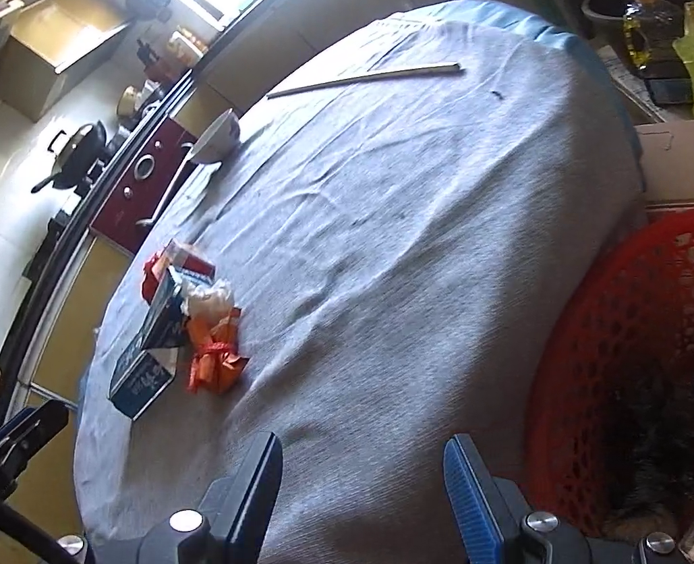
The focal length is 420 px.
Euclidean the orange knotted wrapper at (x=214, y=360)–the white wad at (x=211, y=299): 57 millimeters.
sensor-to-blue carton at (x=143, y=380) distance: 379 millimeters.
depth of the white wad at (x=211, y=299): 331 millimeters.
